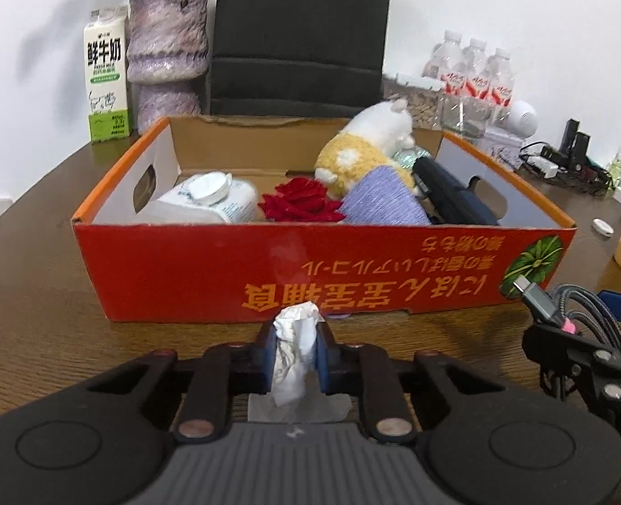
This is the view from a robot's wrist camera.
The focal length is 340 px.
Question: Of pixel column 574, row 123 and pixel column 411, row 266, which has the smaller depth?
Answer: pixel column 411, row 266

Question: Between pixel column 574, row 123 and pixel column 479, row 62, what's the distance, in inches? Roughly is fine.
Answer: 14 inches

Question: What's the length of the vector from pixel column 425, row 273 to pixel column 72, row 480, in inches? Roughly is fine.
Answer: 7 inches

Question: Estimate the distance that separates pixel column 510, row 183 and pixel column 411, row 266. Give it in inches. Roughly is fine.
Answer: 7 inches

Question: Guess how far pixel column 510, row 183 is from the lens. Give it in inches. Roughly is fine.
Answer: 11 inches

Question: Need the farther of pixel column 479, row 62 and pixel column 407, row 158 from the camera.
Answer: pixel column 479, row 62

